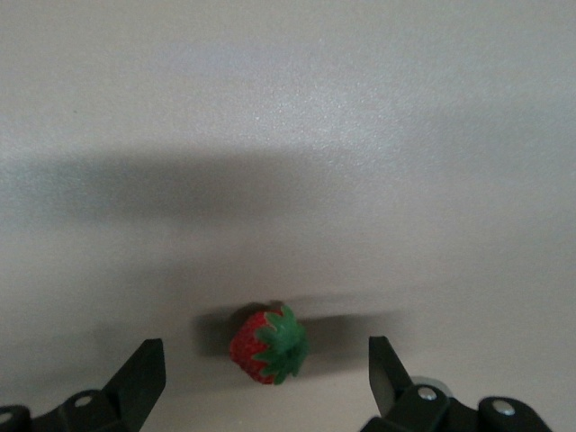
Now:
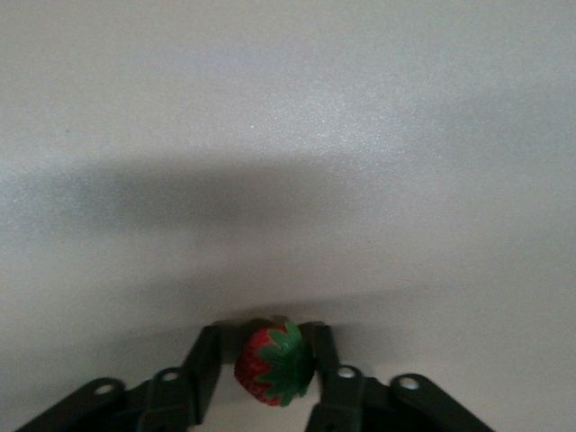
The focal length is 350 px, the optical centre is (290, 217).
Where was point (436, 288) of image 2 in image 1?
[422, 280]
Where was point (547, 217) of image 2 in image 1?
[526, 218]
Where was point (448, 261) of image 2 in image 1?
[434, 255]
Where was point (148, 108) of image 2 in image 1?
[157, 94]
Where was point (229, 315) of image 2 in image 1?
[226, 298]
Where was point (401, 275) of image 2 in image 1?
[391, 267]
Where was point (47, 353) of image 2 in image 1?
[44, 329]
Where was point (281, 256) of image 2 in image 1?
[278, 243]
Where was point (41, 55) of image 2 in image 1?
[52, 34]
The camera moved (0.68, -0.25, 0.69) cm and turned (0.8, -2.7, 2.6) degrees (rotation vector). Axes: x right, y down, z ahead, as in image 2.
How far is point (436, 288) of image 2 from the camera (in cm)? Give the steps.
Same point in image 1: (422, 280)
Lens distortion: small
With the camera's turn undone = (422, 280) rotated by (-0.8, 2.7, -2.6) degrees = (444, 280)
Shift in x = 444 - 436 = 8 px, too small to triangulate
Depth: about 15.7 cm
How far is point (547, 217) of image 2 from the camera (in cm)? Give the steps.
Same point in image 1: (526, 218)
Lens distortion: small
With the camera's turn undone = (526, 218) rotated by (-0.8, 2.7, -2.6) degrees = (551, 212)
Shift in y = 212 - 217 = -5 px, too small to triangulate
Depth: about 15.3 cm
